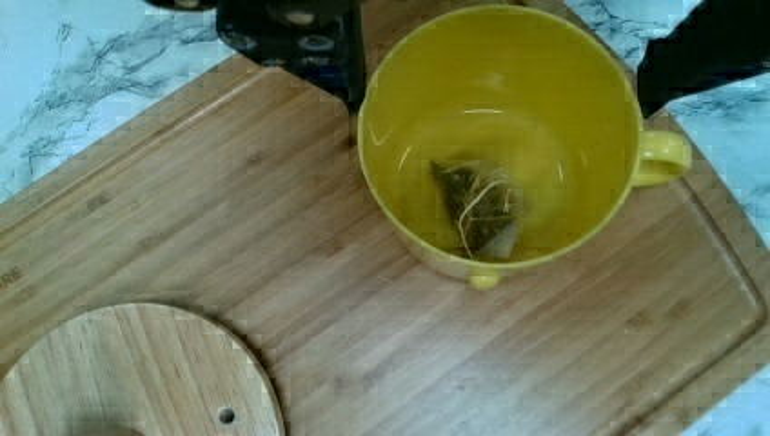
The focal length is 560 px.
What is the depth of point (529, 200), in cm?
28.0
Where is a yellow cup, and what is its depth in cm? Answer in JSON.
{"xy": [502, 89], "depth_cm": 27.5}
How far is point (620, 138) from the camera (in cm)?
22.4
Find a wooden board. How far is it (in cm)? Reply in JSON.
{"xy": [140, 369], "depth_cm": 25.8}
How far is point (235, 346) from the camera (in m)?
0.258
